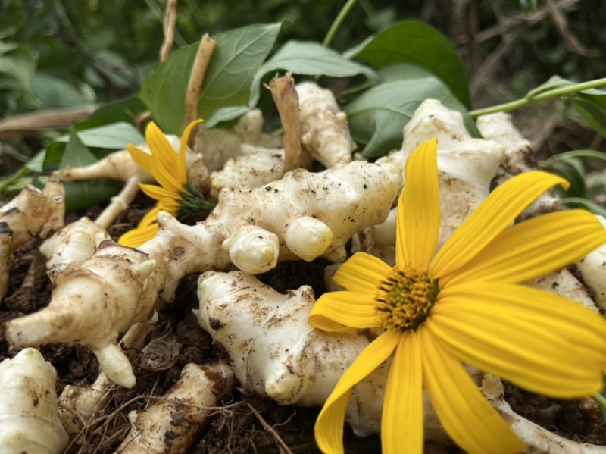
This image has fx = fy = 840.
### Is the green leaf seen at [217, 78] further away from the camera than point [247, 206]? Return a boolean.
true

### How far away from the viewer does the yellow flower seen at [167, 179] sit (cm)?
about 27.2 cm

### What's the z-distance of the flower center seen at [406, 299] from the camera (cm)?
about 22.0 cm

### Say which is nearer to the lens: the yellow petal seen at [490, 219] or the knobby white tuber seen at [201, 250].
the yellow petal

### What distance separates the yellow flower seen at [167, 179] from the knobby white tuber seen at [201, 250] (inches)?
about 1.5 in

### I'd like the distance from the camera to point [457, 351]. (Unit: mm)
about 200 mm

